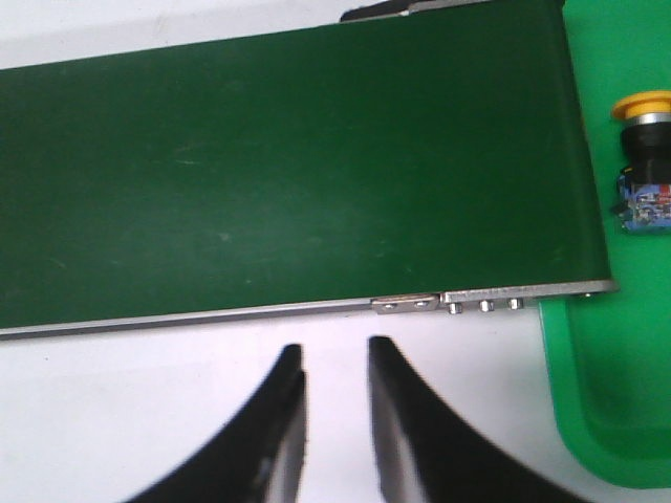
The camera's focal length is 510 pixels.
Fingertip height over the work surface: 0.200 meters
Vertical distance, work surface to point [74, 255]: 0.070 meters
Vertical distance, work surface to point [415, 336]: 0.000 meters
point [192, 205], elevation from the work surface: 0.070 meters
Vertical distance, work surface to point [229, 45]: 0.071 meters
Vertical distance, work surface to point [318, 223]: 0.069 meters
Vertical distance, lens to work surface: 0.320 meters
